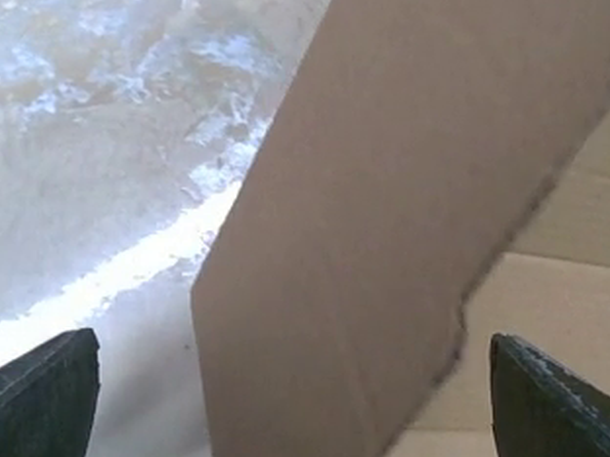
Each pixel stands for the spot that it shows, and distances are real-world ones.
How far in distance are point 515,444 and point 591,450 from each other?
0.036 m

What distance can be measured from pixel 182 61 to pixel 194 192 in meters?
0.048

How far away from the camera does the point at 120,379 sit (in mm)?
219

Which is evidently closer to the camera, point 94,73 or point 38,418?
point 38,418

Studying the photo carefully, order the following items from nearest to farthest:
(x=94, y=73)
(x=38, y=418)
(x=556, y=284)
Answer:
(x=38, y=418) → (x=556, y=284) → (x=94, y=73)

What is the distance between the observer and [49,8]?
25.0cm

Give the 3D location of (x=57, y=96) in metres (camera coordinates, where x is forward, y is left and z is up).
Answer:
(0.241, 0.077, 0.041)

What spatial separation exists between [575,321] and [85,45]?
180 millimetres

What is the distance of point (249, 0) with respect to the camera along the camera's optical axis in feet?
0.925

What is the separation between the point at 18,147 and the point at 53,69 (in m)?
0.030

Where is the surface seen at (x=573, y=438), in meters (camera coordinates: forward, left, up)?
(0.097, -0.035, -0.027)

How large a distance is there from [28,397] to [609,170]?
150 millimetres

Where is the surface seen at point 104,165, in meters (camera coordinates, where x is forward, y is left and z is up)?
(0.239, 0.062, 0.020)

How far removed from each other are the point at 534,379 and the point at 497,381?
0.023 meters

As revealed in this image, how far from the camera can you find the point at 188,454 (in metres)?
0.220

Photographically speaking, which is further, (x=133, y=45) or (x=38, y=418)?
(x=133, y=45)

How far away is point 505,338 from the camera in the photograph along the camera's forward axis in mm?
140

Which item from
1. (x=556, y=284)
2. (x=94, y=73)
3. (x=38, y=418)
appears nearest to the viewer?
(x=38, y=418)

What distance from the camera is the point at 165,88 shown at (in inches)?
10.10

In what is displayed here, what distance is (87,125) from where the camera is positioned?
241 mm

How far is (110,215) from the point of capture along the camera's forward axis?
0.770 feet

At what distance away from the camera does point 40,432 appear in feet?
0.391
